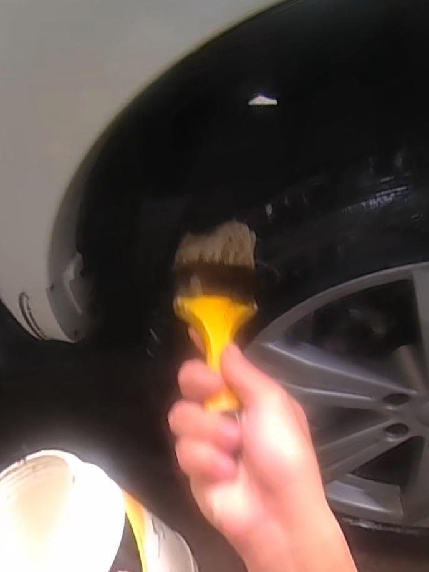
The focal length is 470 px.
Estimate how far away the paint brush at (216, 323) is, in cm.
35.6
